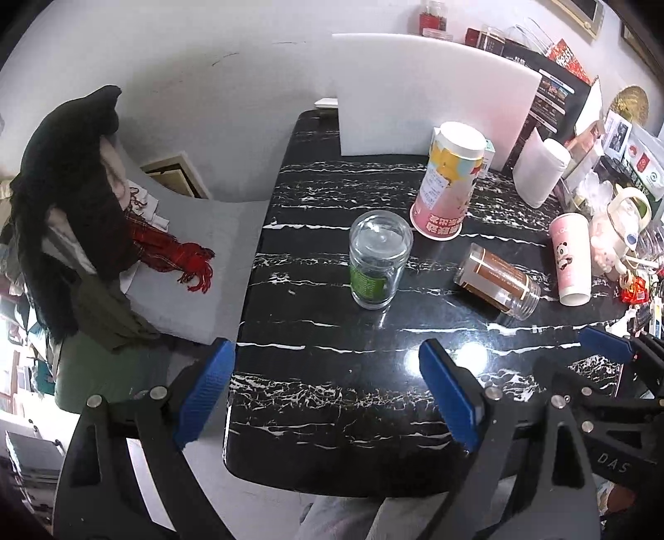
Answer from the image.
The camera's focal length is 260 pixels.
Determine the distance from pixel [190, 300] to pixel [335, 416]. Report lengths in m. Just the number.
0.593
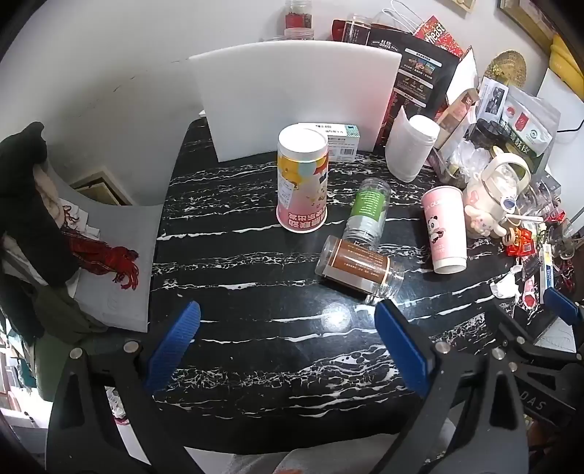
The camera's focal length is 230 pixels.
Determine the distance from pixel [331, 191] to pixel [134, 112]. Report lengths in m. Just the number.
0.643
